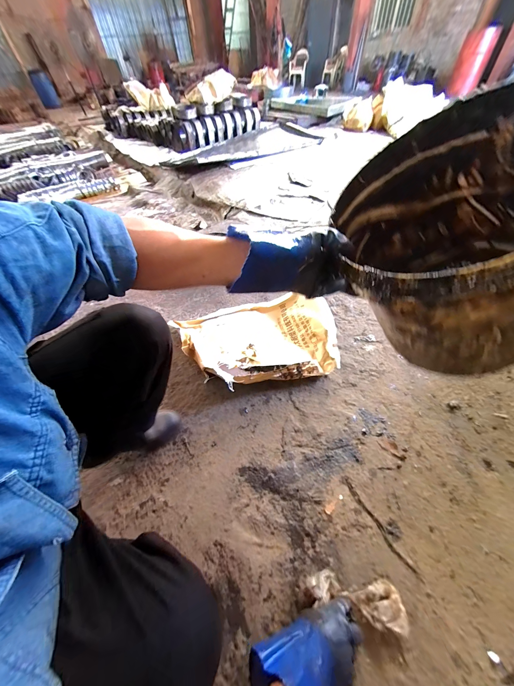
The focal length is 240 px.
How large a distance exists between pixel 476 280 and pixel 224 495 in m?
0.689

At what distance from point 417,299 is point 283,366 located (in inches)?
21.77

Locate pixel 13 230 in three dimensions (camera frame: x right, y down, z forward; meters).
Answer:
(-0.211, -0.097, 0.205)

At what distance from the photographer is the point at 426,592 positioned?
512 millimetres

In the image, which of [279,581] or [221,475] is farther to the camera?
[221,475]

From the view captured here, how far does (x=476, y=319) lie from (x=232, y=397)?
0.673 meters

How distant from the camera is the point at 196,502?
63.0cm

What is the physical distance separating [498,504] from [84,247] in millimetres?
1015

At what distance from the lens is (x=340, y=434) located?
71.4 cm

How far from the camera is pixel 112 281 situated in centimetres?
30.3

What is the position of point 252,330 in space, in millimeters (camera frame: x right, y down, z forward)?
(-18, -50, 957)

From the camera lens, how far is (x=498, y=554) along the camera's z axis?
0.543 m

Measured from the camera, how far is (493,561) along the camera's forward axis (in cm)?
53.8

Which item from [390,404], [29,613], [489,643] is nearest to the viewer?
[29,613]

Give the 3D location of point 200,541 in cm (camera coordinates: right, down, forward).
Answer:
(-13.8, 48.2, 57.7)

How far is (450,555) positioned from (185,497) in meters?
0.646

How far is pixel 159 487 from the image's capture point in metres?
0.657

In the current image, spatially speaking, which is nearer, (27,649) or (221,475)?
(27,649)

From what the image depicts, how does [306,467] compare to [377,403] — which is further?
[377,403]

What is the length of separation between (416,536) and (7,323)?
850 millimetres

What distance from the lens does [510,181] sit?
1.260 feet

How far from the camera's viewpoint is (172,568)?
13.14 inches

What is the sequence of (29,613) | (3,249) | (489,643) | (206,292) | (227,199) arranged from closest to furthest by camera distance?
1. (3,249)
2. (29,613)
3. (489,643)
4. (206,292)
5. (227,199)
